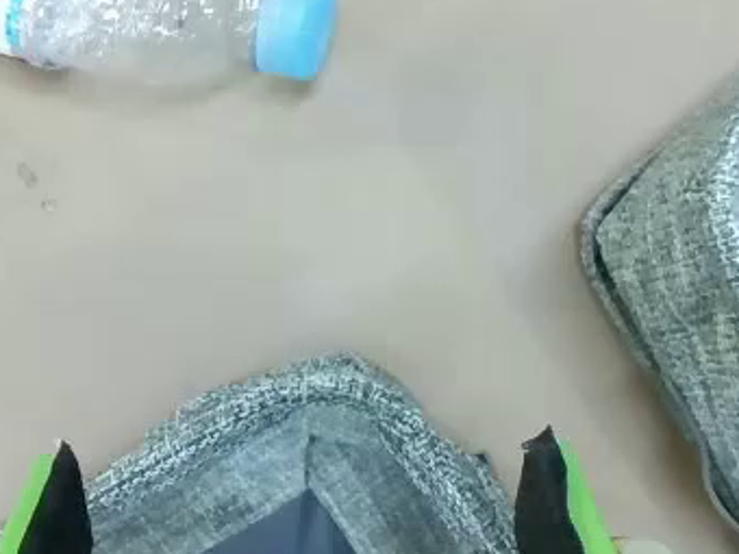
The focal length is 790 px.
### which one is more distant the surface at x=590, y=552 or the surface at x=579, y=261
the surface at x=579, y=261

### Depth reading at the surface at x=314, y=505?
around 230mm

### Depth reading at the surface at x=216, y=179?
around 246mm

